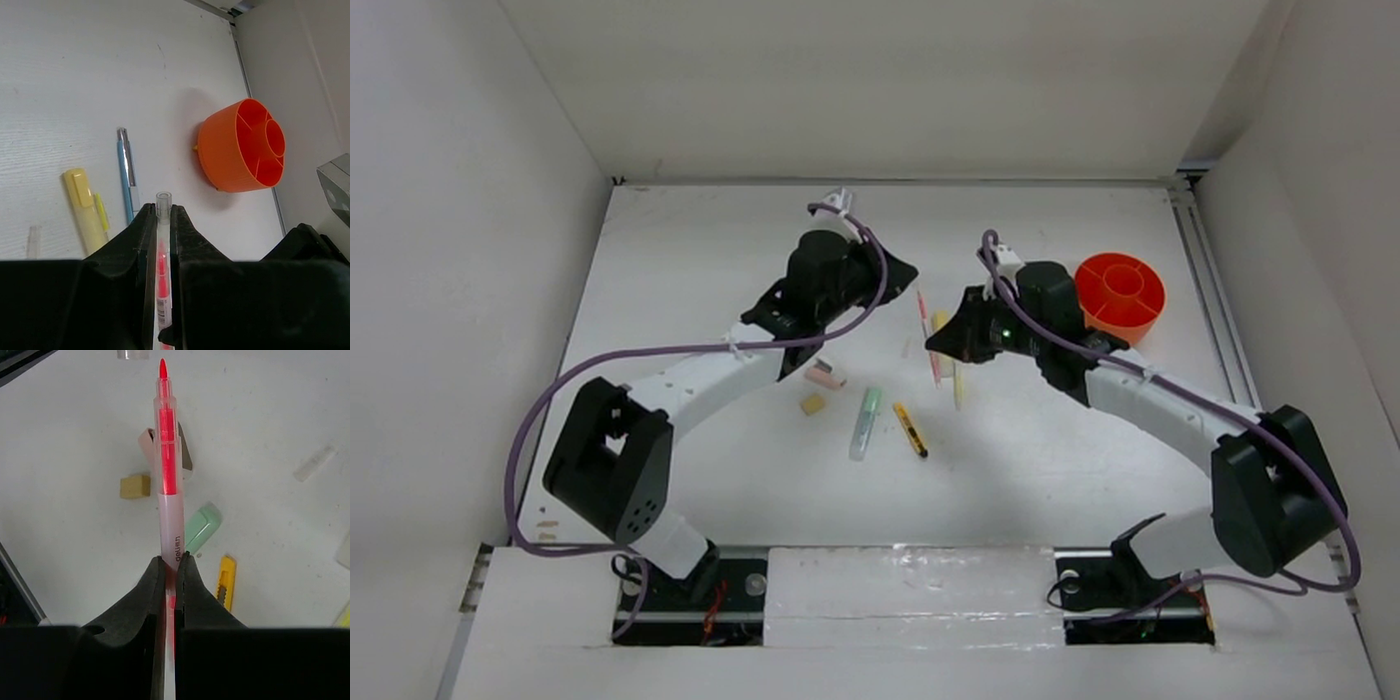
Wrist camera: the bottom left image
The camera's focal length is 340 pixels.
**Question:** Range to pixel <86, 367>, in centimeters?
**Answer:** 44.8 centimeters

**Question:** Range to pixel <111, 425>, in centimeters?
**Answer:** 40.6 centimeters

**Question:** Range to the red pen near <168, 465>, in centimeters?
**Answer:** 12.5 centimeters

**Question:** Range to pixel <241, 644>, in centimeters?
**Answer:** 3.2 centimeters

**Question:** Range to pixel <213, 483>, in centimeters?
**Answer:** 30.8 centimeters

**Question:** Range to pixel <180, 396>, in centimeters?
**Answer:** 34.2 centimeters

